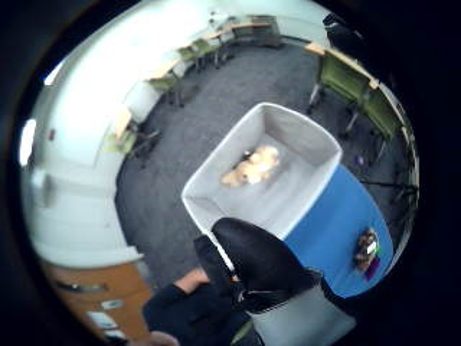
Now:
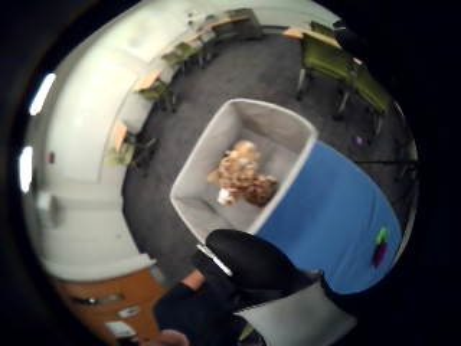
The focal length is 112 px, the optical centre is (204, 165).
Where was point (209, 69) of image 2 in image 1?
[223, 70]
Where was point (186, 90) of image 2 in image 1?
[197, 87]
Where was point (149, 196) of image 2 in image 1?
[144, 189]
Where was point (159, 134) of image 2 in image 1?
[163, 127]
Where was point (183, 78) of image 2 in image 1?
[195, 75]
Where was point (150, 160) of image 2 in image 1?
[150, 152]
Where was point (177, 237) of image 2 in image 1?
[169, 234]
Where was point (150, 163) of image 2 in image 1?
[150, 155]
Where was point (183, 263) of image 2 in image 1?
[172, 261]
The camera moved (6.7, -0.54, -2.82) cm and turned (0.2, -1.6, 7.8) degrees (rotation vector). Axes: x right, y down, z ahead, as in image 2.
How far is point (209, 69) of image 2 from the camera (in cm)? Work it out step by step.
Match in image 1: (223, 70)
Lens distortion: too large to triangulate
Depth ≈ 184.8 cm
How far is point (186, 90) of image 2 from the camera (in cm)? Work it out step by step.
Match in image 1: (197, 87)
Lens distortion: too large to triangulate
Depth ≈ 205.8 cm
